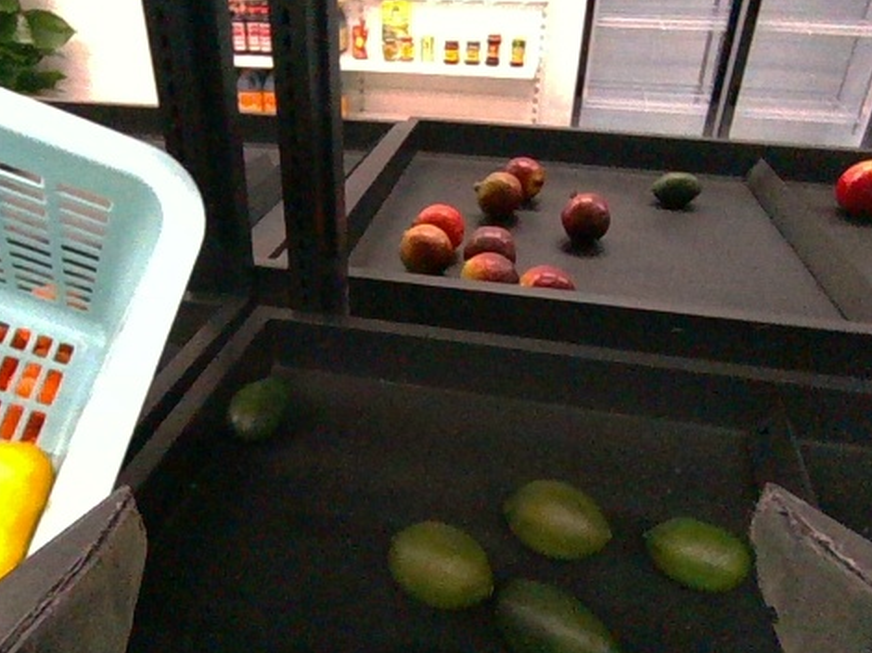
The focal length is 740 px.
(1) How far does the TCP still need to travel forward to reach the level of the basket near (10, 243)?
Solution: About 28.6cm.
(2) The basket near (10, 243), left of the hand or right of it?
Solution: Left.
